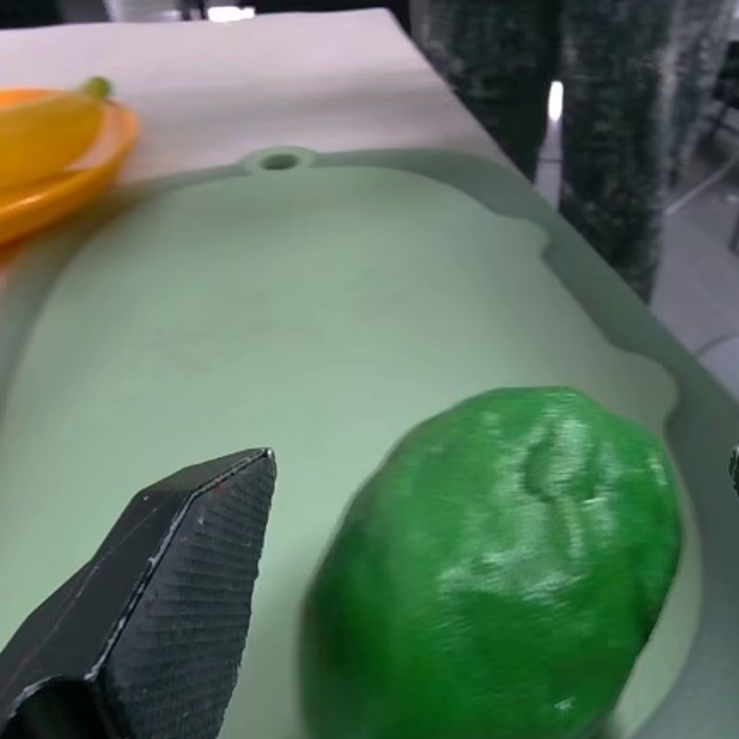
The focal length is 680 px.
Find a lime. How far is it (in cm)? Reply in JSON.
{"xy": [495, 587], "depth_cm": 8.6}
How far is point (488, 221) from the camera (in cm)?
27.1
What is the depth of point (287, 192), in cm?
29.6
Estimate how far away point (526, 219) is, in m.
0.273
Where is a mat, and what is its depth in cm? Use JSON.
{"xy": [290, 308], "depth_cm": 22.4}
